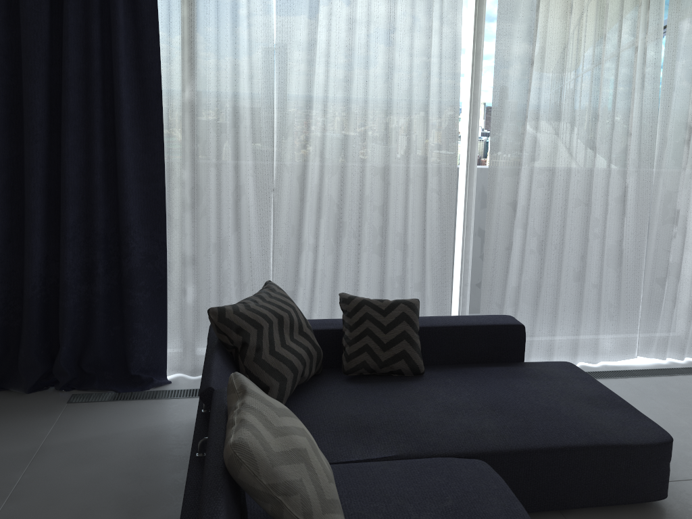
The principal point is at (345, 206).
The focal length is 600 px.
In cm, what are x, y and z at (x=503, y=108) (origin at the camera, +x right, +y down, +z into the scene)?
(94, -59, 357)

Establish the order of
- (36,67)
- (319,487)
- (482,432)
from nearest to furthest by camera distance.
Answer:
(319,487)
(482,432)
(36,67)

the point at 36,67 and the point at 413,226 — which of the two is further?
the point at 413,226

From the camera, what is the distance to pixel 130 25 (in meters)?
3.18

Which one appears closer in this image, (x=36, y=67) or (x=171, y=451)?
(x=171, y=451)

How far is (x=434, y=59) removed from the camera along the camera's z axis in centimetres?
354

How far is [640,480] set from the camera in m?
2.37

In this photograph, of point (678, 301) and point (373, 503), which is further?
point (678, 301)

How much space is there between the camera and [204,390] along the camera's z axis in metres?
2.02

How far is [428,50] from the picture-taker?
346 cm

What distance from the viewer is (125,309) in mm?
3335

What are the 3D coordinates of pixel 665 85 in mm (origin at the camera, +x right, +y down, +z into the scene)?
(2006, -757, 3741)

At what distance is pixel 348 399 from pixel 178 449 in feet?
2.80

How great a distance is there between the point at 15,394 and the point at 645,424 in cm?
314

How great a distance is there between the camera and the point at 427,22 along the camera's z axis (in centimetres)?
345

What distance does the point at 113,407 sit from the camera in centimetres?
314

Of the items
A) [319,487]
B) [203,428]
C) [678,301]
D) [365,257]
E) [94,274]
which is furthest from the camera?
[678,301]

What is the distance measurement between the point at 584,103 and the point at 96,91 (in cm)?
284

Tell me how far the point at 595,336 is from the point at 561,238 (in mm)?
706

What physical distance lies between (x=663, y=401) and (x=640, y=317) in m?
0.66

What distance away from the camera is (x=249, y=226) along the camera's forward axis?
349 centimetres

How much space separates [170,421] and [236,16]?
2152mm

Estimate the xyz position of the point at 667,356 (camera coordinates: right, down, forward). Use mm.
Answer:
(2169, 1014, 4030)
